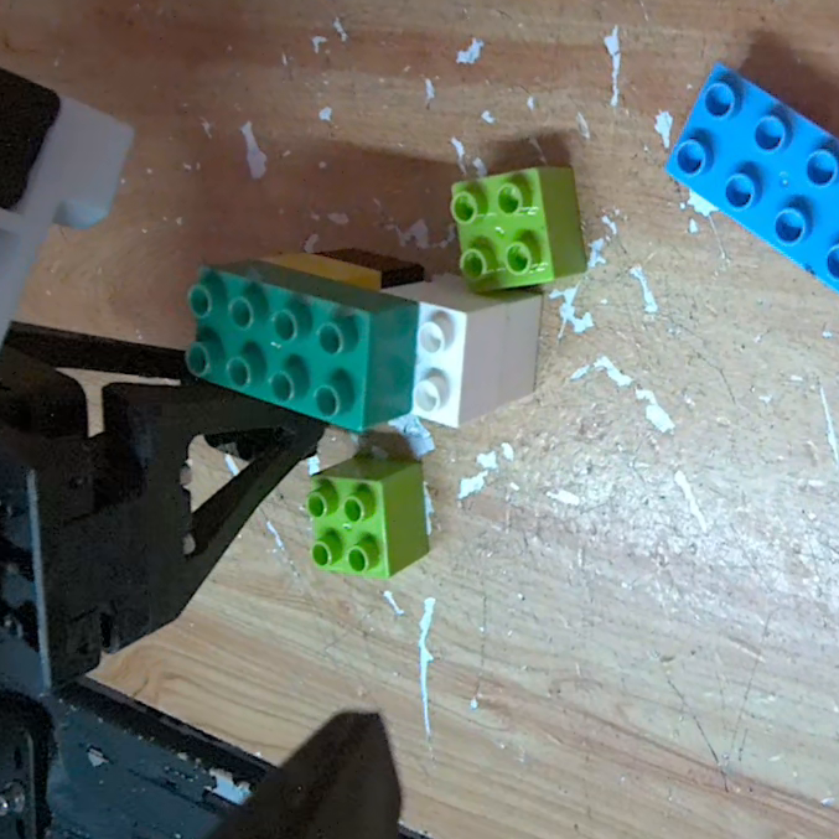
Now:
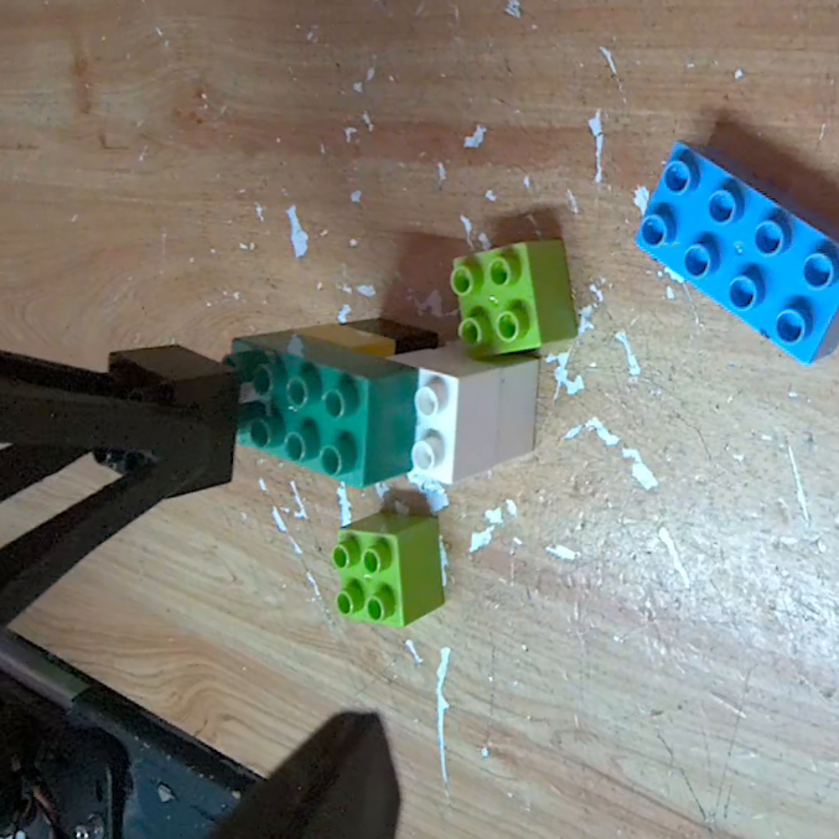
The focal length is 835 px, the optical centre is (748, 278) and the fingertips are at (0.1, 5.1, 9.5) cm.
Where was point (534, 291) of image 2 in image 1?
[546, 221]
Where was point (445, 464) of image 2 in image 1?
[450, 405]
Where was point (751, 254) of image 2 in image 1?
[799, 185]
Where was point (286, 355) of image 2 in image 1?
[268, 286]
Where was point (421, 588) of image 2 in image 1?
[406, 536]
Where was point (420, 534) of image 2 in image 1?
[404, 481]
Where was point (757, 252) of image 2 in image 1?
[806, 183]
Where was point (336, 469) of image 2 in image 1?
[333, 410]
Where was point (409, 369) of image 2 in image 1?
[409, 303]
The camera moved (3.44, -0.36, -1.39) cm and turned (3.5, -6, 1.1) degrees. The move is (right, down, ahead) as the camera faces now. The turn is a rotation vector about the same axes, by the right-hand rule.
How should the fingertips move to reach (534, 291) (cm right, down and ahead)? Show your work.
Same point in image 1: (546, 221)
Lens distortion: small
With the camera's turn undone = (546, 221) rotated by (-3.5, 6, -1.1) degrees = (636, 276)
Disparity in x = 636 - 534 = 102 px
Pixels from centre = 636 - 748 = -112 px
Depth = (focal length * move right - pixels from centre * move ahead) / disparity = (835 * 3.44 - (-112) * (-1.39)) / 102 = (2872.4 - 155.68) / 102 = 2716.72 / 102 = 26.6 cm
Right of the camera = (x - centre x) * depth / focal length = (534 - 748) * 26.6 / 835 = -6.8 cm
Down from the camera = (y - centre y) * depth / focal length = (291 - 278) * 26.6 / 835 = 0.4 cm
Offset = (right, down, depth) - fingertips = (-6.8, 0.4, 26.6) - (0.1, 5.1, 9.5) = (-6.9, -4.7, 17.1) cm
Would closing now pinch that exact spot? no
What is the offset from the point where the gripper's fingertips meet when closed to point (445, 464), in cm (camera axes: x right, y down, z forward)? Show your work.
Same point in image 1: (450, 405)
Lens distortion: small
With the camera's turn undone = (450, 405) rotated by (-3.5, 6, -1.1) degrees = (546, 458)
Disparity in x = 546 - 445 = 101 px
Pixels from centre = 546 - 748 = -202 px
Depth = (focal length * move right - pixels from centre * move ahead) / disparity = (835 * 3.44 - (-202) * (-1.39)) / 101 = (2872.4 - 280.78) / 101 = 2591.62 / 101 = 25.7 cm
Right of the camera ~ -9.3 cm
Down from the camera ~ 5.3 cm
Offset = (right, down, depth) - fingertips = (-9.3, 5.3, 25.7) - (0.1, 5.1, 9.5) = (-9.4, 0.2, 16.2) cm
Would closing now pinch that exact spot? no
